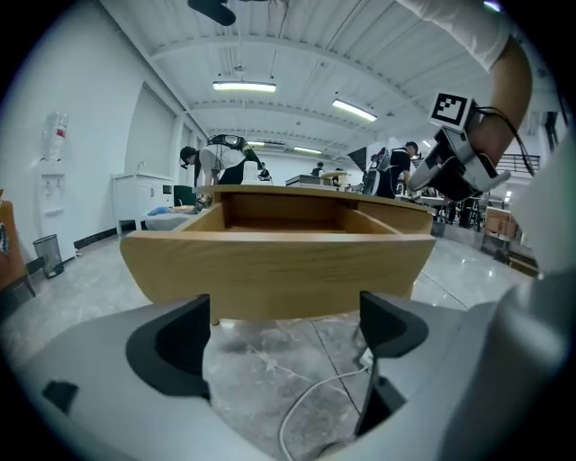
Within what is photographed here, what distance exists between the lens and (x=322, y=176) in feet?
3.86

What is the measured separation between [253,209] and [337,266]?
1.079 ft

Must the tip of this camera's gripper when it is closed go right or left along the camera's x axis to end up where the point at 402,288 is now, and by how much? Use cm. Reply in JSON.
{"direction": "right", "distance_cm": 16.4}

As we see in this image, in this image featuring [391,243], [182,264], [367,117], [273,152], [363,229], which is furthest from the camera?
[273,152]

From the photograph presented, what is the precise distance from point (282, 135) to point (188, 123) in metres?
3.16

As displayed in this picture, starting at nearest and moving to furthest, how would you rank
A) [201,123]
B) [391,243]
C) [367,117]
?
[391,243] < [367,117] < [201,123]

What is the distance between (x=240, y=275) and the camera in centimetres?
11.4

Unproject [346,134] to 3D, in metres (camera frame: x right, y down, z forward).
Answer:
(2.091, -3.332, 3.978)

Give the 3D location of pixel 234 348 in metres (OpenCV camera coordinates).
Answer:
(-0.154, 0.349, 0.306)

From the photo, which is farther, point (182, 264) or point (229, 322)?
point (229, 322)

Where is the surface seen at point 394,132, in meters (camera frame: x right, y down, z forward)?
(3.146, -2.840, 2.857)

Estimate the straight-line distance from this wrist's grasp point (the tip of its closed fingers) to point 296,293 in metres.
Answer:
0.02

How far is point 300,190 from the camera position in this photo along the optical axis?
0.940 feet

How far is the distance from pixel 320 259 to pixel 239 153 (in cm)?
167.2

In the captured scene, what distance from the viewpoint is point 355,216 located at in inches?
11.94

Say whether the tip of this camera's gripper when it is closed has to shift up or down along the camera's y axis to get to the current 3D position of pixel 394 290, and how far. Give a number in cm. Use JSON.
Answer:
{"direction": "down", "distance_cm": 3.3}

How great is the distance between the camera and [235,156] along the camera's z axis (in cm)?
138.9

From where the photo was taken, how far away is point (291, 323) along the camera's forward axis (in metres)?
0.43

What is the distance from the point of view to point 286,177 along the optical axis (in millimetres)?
5508

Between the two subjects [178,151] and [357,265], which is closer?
[357,265]

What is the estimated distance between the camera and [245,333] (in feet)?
1.20

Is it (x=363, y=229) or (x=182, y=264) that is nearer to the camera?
(x=182, y=264)

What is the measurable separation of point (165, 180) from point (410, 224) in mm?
2880

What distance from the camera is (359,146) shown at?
4331 mm

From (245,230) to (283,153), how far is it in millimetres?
5901

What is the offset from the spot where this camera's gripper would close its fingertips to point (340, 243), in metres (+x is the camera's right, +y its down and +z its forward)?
(0.039, -0.041, 0.005)

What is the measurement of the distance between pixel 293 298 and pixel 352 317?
48.4cm
